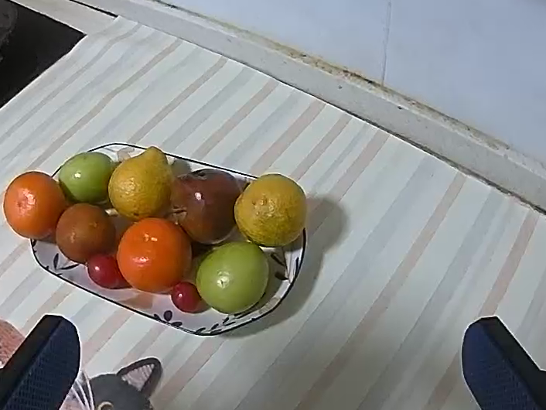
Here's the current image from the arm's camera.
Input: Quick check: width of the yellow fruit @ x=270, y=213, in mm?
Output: Something like 55 mm.
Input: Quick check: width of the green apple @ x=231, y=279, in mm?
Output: Something like 55 mm.
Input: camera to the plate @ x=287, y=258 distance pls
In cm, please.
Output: Somewhere near 40.4 cm.
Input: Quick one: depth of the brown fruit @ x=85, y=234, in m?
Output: Roughly 0.393 m from the viewpoint.
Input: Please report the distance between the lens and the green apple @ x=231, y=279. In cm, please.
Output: Roughly 35.8 cm from the viewpoint.
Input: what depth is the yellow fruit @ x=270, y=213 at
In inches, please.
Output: About 14.3 in.
